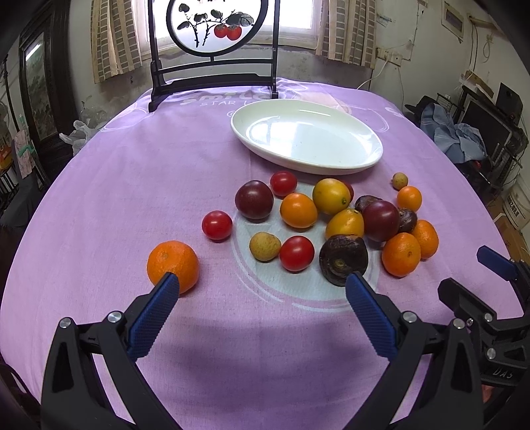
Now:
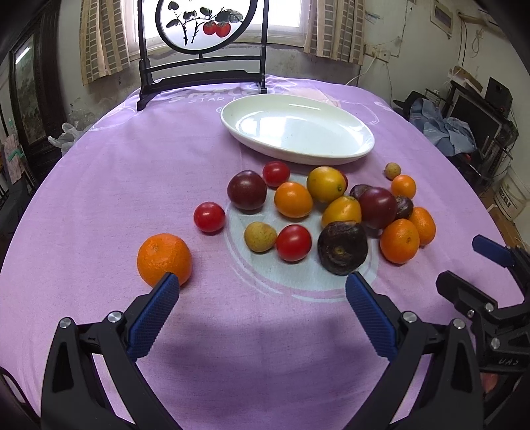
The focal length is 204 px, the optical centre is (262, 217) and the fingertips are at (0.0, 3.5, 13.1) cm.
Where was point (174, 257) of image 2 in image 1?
[182, 265]
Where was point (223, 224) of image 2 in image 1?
[230, 232]
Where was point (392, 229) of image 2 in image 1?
[394, 242]
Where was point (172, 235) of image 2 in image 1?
[181, 243]
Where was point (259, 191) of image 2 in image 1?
[265, 201]
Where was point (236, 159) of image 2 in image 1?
[245, 166]
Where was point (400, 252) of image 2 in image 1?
[400, 266]
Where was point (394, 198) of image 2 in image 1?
[398, 211]
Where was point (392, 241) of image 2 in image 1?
[393, 255]
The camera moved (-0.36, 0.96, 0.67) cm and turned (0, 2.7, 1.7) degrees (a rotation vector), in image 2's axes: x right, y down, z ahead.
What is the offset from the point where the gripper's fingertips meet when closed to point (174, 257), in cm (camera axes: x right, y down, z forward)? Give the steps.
Same point in image 1: (182, 265)
Lens distortion: too large to triangulate
Depth: about 13.5 cm
Right of the camera: about -6.3 cm
Down from the camera: about 2.9 cm
From the fingertips = (right, down, depth) - fingertips = (-6.3, 2.9, 13.5) - (0.0, 3.5, 13.1) = (-6.3, -0.6, 0.4) cm
If I closed now, would that point be between the fingertips? no
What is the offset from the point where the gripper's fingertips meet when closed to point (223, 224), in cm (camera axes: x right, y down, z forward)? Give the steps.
Same point in image 1: (230, 232)
Lens distortion: small
Without the rotation = (230, 232) rotated by (0, -2.7, -1.7) degrees = (221, 233)
Shift in y = 233 - 224 = 9 px, too small to triangulate
Depth: about 18.3 cm
Right of the camera = (x - centre x) * depth / focal length = (223 - 262) * 18.3 / 204 = -3.5 cm
Down from the camera = (y - centre y) * depth / focal length = (224 - 217) * 18.3 / 204 = 0.6 cm
From the fingertips = (right, down, depth) - fingertips = (-3.5, 0.6, 18.3) - (0.0, 3.5, 13.1) = (-3.5, -2.9, 5.2) cm
If I closed now, would that point be between the fingertips? no
